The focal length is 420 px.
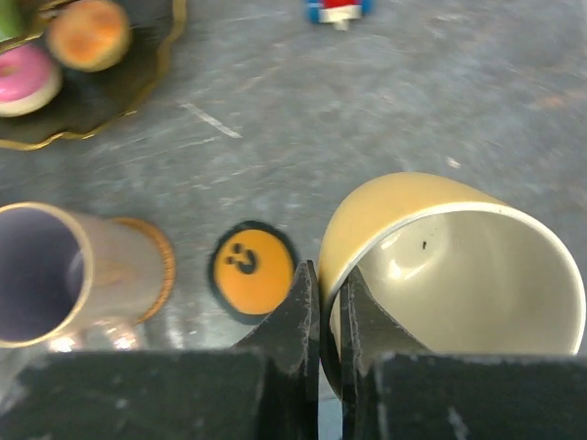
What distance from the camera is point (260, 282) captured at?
1.234 feet

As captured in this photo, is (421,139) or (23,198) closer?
(421,139)

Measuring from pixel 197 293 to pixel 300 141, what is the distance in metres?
0.166

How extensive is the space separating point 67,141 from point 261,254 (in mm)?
214

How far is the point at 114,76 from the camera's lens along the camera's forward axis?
1.337 feet

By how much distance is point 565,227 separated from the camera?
0.357 m

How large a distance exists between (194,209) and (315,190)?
111 millimetres

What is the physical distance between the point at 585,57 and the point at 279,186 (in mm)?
321

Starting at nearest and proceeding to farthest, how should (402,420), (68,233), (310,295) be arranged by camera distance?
(402,420) < (310,295) < (68,233)

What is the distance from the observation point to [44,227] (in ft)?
1.003

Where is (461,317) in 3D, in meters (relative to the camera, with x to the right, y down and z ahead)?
(0.069, 0.040, 0.168)

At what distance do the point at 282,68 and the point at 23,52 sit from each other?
0.223 metres

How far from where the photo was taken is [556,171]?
0.365m

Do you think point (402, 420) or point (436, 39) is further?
point (436, 39)

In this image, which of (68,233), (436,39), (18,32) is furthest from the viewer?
(436,39)

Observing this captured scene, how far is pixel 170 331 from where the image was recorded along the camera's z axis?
378 mm

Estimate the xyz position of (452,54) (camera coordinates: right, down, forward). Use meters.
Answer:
(0.154, -0.160, 0.395)

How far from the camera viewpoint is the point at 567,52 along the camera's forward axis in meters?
0.383

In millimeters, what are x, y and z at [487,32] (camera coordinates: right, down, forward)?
(189, -183, 394)

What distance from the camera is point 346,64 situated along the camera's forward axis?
40.4 centimetres

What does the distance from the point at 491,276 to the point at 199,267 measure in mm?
277

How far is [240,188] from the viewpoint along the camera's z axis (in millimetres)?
394
